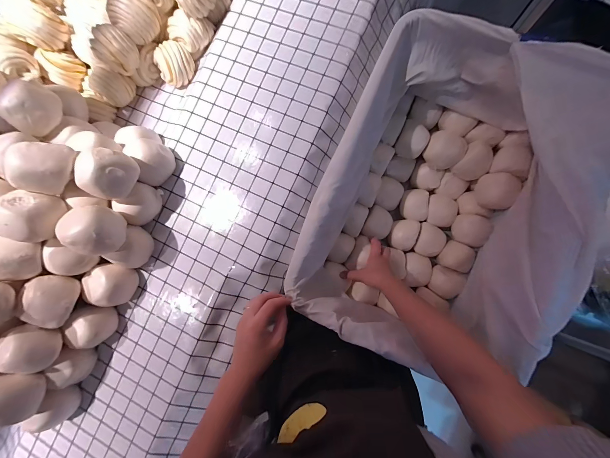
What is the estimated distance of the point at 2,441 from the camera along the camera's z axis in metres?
0.66

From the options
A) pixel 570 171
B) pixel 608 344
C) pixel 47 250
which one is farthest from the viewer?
pixel 608 344

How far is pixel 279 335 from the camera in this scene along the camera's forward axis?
16.18 inches

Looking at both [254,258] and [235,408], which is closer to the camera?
[235,408]

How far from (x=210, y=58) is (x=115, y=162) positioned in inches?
12.69

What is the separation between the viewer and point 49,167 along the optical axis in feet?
1.40

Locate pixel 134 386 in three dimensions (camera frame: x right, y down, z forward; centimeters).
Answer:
(-37.3, 34.3, 56.5)

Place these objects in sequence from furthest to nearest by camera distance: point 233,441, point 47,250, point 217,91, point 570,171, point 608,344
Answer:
1. point 608,344
2. point 217,91
3. point 47,250
4. point 570,171
5. point 233,441

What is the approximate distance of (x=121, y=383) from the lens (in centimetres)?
57.2

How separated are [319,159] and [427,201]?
340 millimetres

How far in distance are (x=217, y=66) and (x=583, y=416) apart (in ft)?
6.79

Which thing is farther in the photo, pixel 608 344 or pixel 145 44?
pixel 608 344

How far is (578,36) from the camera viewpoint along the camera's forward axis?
137.7 centimetres

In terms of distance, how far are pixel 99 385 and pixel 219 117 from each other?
2.136 ft

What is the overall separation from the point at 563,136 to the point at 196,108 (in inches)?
27.37

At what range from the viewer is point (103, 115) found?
0.63 meters

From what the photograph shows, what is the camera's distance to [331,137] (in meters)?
0.56

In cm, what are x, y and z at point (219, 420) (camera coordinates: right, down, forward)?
(-11.4, 25.8, 34.9)

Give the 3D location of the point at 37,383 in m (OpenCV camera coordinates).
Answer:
(-0.515, 0.297, 0.499)

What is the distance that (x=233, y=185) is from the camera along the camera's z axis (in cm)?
55.2

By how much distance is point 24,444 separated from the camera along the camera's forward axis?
0.59 meters

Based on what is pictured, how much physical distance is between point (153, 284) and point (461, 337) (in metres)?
0.59

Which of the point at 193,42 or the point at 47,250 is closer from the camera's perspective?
the point at 47,250
